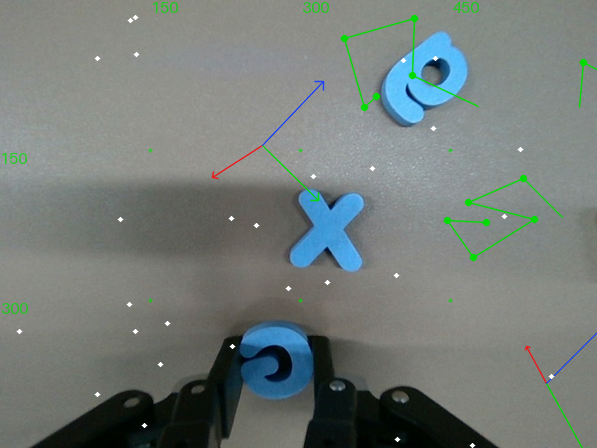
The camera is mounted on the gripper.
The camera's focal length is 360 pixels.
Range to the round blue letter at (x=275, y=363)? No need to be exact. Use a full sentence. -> Relative to the camera, the round blue letter at (x=275, y=363) sits at a depth of 6 inches.
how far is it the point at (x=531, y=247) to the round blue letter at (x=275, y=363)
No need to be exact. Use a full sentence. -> The Euclidean distance from the point at (x=531, y=247) to the round blue letter at (x=275, y=363) measures 5 inches.
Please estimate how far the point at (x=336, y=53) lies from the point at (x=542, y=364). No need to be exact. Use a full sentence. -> From the point at (x=336, y=53) to the point at (x=542, y=364) it is 6 inches.
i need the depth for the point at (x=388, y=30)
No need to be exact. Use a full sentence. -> The distance from the camera to the point at (x=388, y=30) comes out to 6 inches.
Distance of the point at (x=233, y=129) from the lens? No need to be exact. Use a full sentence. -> The point at (x=233, y=129) has a depth from the camera of 6 inches.
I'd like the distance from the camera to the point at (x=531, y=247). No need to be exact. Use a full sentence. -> In this image, the depth of the point at (x=531, y=247) is roughly 6 inches.
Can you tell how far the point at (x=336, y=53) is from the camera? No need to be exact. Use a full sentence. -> The point at (x=336, y=53) lies at roughly 6 inches from the camera.
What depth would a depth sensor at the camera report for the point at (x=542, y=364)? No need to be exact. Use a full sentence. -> The estimated depth of the point at (x=542, y=364) from the camera is 6 inches.
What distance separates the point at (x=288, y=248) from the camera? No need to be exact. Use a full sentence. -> The picture puts the point at (x=288, y=248) at a depth of 6 inches.
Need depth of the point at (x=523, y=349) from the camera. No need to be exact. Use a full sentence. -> The distance from the camera to the point at (x=523, y=349) comes out to 6 inches.
